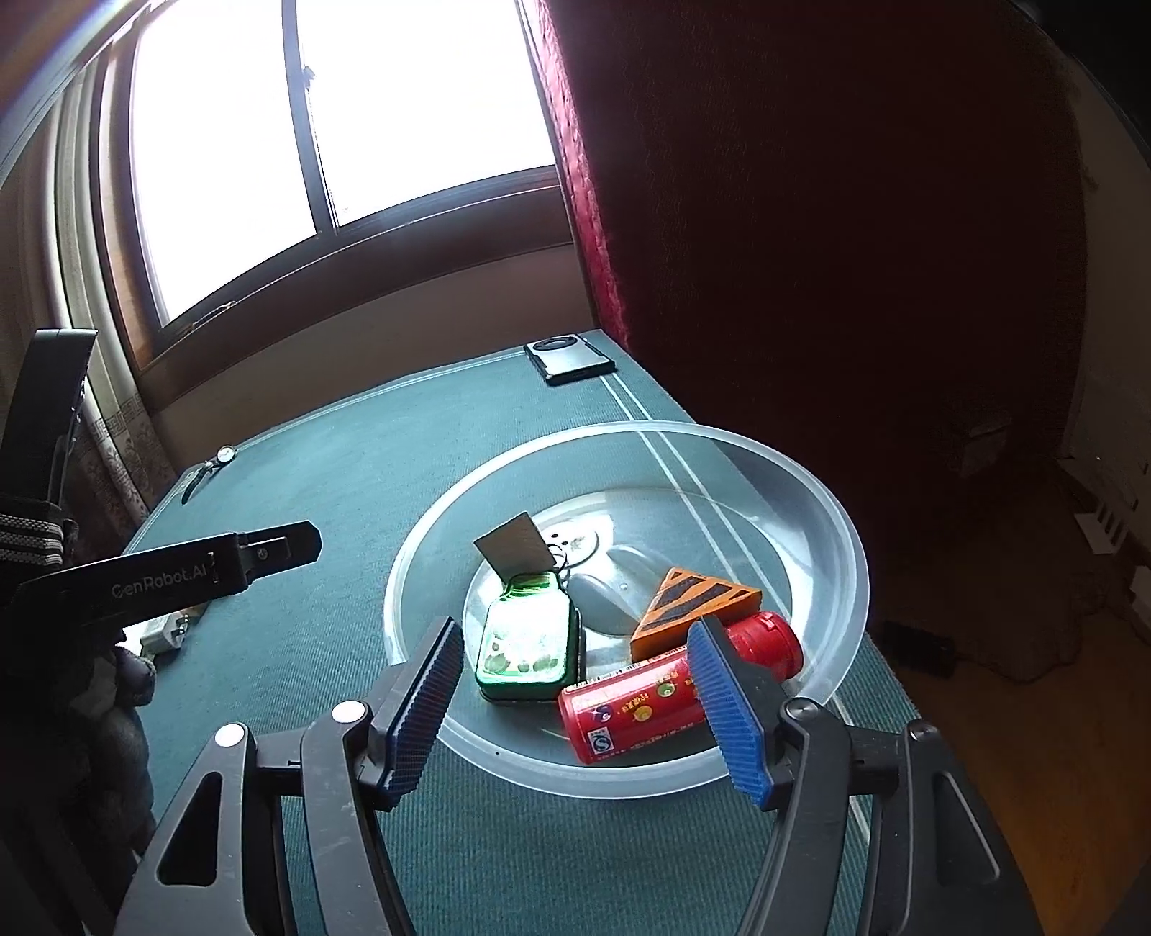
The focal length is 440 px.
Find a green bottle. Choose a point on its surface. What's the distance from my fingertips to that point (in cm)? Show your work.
Where the fingertips would meet: at (581, 629), depth ≈ 12.9 cm
Green bottle: at (533, 641), depth ≈ 18.3 cm
Ahead = object depth − fingertip depth = 18.3 − 12.9 = 5.4 cm
Right of the fingertips ≈ -2.0 cm
Down from the fingertips ≈ 2.1 cm
Straight-line distance = √(ahead² + right² + down²) = √(5.4² + (-2.0)² + 2.1²) = 6.1 cm
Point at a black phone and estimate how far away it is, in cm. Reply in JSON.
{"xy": [565, 358], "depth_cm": 49.7}
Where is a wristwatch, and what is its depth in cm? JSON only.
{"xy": [225, 453], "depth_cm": 52.4}
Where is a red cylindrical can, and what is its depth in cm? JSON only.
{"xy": [625, 710], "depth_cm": 14.0}
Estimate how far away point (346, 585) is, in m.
0.258
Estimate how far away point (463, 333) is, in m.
0.723
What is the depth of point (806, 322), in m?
0.526
